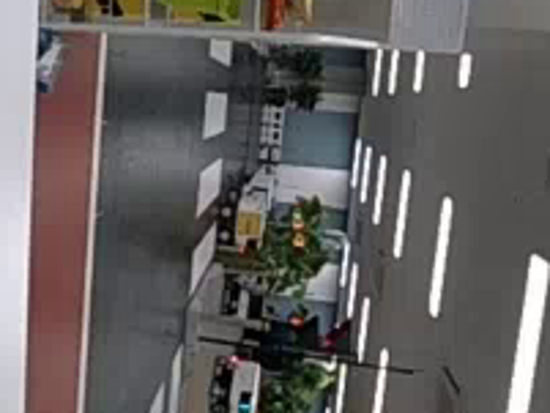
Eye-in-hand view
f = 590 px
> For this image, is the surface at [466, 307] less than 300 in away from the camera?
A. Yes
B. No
A.
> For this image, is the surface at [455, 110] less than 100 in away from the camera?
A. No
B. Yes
A.
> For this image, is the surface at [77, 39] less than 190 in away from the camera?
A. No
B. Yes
B.
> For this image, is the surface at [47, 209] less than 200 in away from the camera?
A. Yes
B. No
A.
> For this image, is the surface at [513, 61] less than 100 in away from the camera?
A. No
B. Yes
A.
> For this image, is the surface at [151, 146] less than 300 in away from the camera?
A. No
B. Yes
B.
